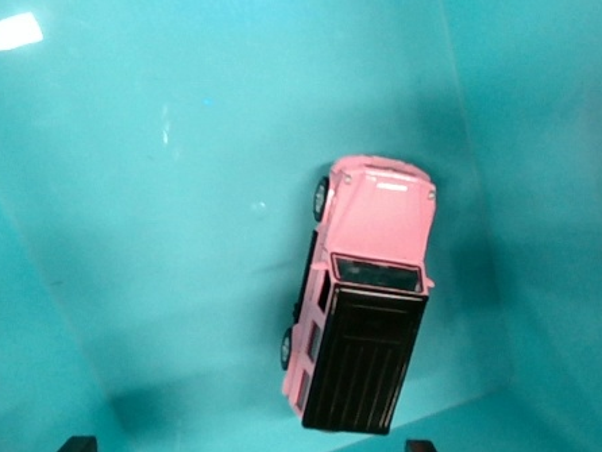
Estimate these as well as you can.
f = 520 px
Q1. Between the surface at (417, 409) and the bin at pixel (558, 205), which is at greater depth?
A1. surface at (417, 409)

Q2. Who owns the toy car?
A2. Can't tell from the photo.

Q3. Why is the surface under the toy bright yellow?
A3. The surface is teal, not yellow.

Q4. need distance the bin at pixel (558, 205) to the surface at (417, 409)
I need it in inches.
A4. 5.8

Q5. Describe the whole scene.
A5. A pink toy car with a black roof sits on a smooth teal surface that looks like the inside of a container. Its front points towards the top of the photo. Two dark tips, probably part of a gripper, show at the bottom edge.

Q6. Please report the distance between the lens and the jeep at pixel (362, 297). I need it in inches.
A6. 8.7

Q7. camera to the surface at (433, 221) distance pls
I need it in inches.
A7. 10.6

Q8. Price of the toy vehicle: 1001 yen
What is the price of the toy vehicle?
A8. The toy vehicle costs 1001 yen.

